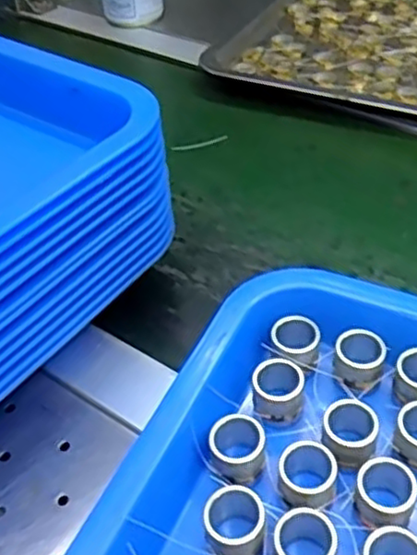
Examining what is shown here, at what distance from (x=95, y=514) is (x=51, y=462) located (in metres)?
0.07

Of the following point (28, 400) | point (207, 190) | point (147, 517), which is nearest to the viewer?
point (147, 517)

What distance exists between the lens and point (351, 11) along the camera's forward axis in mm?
701

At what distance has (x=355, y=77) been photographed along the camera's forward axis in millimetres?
590

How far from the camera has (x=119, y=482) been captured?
289 mm

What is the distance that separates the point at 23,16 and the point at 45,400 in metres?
0.53

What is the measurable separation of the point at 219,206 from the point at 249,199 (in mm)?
23

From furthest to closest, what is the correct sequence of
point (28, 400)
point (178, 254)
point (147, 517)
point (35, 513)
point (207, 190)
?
point (207, 190)
point (178, 254)
point (28, 400)
point (35, 513)
point (147, 517)

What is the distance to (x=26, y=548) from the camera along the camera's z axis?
0.31 m

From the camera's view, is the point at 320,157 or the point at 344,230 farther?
the point at 320,157

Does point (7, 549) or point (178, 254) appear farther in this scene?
point (178, 254)

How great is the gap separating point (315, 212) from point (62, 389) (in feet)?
0.69

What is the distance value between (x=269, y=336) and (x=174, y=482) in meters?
0.09

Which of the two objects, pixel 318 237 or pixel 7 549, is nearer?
pixel 7 549

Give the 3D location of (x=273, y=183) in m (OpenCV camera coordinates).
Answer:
(0.049, -0.071, 0.504)

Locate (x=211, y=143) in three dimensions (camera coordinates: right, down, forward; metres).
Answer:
(0.003, -0.109, 0.550)

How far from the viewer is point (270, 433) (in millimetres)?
331

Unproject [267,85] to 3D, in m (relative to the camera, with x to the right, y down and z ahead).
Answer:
(0.051, -0.166, 0.578)

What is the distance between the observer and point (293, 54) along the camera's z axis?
0.63 meters

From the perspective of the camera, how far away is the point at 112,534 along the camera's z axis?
27.6cm

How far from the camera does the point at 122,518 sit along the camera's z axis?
27.9cm

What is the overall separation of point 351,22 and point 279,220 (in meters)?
0.32

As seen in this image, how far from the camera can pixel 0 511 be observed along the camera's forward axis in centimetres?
32.2
